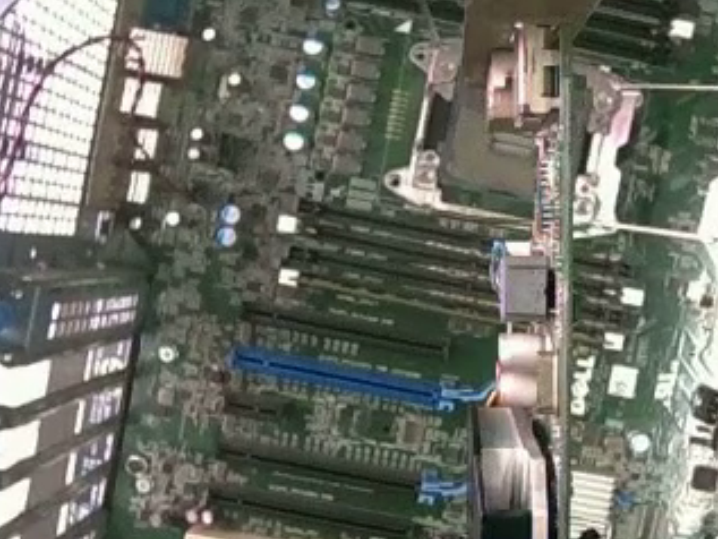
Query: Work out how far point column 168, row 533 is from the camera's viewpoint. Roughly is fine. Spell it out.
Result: sixteen inches
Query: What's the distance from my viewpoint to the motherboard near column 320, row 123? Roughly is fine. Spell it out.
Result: sixteen inches
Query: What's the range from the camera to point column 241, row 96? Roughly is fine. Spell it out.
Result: sixteen inches
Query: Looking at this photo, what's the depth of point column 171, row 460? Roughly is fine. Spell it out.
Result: sixteen inches
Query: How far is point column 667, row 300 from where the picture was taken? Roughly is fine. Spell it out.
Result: fifteen inches
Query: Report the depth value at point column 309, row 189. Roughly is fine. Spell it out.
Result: sixteen inches
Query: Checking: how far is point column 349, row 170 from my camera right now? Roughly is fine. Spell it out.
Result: fifteen inches
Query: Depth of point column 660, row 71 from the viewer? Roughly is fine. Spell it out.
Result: fifteen inches
